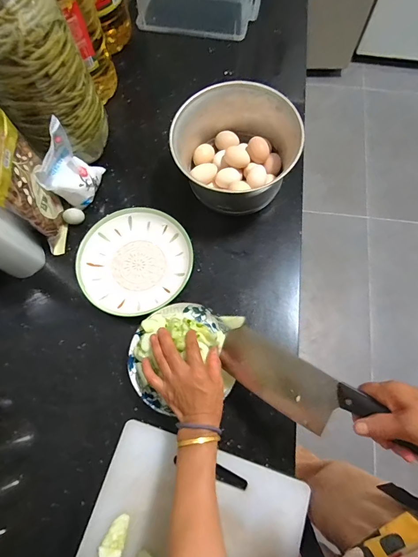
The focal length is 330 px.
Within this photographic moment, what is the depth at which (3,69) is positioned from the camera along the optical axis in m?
0.478

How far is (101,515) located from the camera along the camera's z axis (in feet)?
1.545

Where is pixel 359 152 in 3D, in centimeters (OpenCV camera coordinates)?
(73.5, -61.7, 162.1)

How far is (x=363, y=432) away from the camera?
1.208 ft

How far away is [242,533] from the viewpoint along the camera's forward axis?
46.6 cm

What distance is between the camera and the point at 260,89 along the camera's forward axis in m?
0.578

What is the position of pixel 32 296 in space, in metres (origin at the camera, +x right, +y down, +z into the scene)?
(-0.319, 0.032, 0.604)

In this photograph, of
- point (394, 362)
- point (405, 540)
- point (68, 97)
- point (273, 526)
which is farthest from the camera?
point (394, 362)

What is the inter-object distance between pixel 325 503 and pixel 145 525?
381mm

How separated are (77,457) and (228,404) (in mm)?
246

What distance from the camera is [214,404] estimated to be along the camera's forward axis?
0.457 m

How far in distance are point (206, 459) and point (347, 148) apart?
5.392 ft

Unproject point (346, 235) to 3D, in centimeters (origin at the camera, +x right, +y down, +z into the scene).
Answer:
(61.7, -19.6, 149.7)

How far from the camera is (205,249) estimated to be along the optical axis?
0.623 m

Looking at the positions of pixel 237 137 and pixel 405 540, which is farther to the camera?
pixel 237 137

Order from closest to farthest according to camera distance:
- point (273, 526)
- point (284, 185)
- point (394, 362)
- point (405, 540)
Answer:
point (405, 540) < point (273, 526) < point (284, 185) < point (394, 362)

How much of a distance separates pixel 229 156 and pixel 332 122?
1.237 meters

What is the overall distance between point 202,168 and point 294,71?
431 millimetres

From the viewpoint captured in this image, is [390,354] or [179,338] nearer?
[179,338]

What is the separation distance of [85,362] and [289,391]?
34.0 cm

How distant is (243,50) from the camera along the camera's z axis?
33.41 inches

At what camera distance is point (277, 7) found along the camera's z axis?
824 mm
